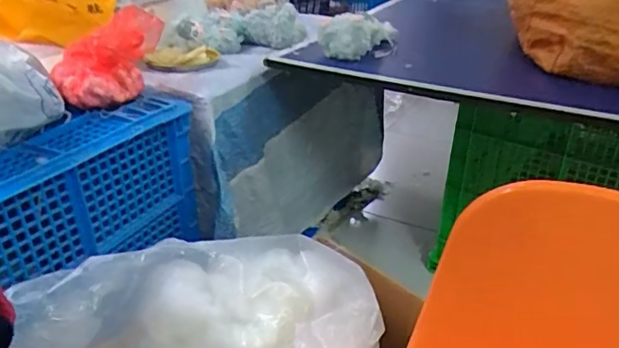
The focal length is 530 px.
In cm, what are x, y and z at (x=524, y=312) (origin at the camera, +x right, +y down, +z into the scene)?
(21.9, 14.1, 53.6)

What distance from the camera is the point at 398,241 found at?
141.7cm

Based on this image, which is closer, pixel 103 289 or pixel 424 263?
pixel 103 289

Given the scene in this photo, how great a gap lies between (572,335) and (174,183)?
1.898 ft

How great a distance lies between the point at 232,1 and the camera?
1.147m

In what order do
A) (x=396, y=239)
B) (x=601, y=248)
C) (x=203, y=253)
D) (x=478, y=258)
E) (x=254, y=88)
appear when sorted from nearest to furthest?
(x=601, y=248)
(x=478, y=258)
(x=203, y=253)
(x=254, y=88)
(x=396, y=239)

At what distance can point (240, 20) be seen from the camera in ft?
3.423

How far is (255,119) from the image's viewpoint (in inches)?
34.79

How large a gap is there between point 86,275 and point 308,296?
0.280 m

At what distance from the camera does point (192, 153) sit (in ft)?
2.875

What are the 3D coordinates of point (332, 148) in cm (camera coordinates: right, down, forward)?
(6.4, -6.9, 146.0)

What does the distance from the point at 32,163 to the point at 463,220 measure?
1.661ft

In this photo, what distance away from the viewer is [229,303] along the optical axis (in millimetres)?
670

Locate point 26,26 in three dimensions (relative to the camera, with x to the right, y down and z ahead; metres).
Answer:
(-0.477, -0.249, 0.890)

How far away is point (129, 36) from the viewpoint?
2.638ft

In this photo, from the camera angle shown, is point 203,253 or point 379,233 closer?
point 203,253

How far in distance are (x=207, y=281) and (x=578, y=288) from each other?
0.424m

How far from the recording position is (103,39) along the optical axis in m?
0.749

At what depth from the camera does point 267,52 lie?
3.308 feet

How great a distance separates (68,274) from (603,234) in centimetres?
53.2

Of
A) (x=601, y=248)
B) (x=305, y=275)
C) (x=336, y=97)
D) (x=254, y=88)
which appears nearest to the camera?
(x=601, y=248)

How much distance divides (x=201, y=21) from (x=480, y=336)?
769mm
